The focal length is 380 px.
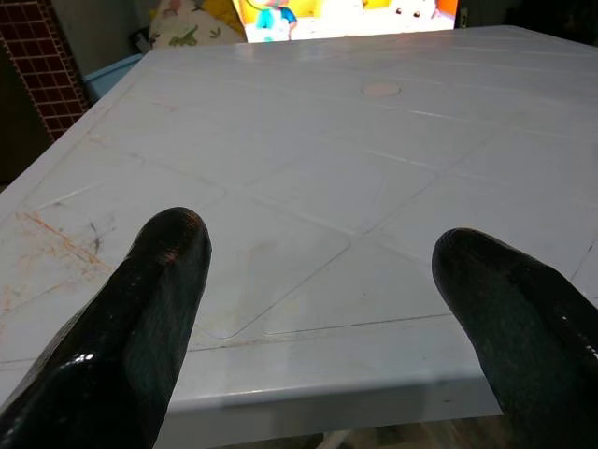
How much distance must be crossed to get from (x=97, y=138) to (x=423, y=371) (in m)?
0.416

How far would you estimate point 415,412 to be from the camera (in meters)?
0.177

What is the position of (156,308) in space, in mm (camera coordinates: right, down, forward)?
(-26, 15, 67)

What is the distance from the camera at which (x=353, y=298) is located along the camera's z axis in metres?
0.211

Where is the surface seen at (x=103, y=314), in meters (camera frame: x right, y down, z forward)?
(-0.032, 0.014, 0.061)

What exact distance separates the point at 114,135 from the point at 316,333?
0.360 m

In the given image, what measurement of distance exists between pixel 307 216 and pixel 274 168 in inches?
3.18

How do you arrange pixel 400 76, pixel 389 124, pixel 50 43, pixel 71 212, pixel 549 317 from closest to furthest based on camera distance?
pixel 549 317, pixel 71 212, pixel 389 124, pixel 400 76, pixel 50 43

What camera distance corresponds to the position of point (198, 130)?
42.2cm

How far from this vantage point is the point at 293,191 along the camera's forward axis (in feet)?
1.001

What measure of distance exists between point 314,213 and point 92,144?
0.943 ft

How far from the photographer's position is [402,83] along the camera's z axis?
50.6cm

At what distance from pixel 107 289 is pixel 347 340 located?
0.144 metres

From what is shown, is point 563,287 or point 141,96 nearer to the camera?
point 563,287

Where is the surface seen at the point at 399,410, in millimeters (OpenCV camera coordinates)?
(46, 86, 177)

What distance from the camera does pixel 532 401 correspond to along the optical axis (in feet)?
0.231

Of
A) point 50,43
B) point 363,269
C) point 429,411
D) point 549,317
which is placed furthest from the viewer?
point 50,43

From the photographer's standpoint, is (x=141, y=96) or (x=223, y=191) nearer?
(x=223, y=191)

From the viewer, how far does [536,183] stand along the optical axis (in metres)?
0.290

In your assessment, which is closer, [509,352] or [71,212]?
[509,352]

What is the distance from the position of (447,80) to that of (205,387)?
1.603 feet

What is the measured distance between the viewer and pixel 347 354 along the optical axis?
18.4cm

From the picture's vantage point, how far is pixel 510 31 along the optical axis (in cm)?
82.8
